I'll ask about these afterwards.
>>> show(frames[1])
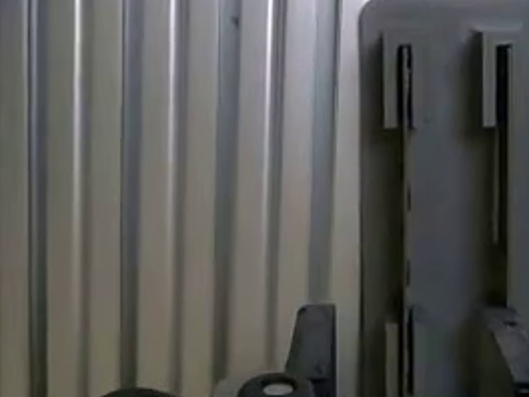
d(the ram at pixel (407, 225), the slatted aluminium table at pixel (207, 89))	3.9 inches
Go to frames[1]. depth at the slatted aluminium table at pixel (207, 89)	12.8 inches
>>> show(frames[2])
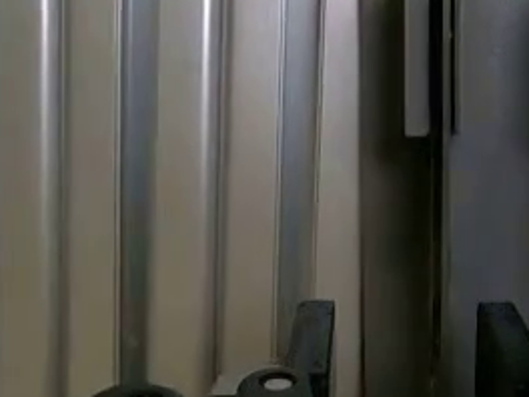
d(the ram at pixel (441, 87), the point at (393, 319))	2.5 inches
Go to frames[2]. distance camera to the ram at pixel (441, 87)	6.0 inches
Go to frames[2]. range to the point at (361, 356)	7.8 inches
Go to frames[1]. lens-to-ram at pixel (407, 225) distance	11.9 inches
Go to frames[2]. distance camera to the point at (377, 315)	7.6 inches
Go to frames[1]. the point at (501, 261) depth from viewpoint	11.8 inches
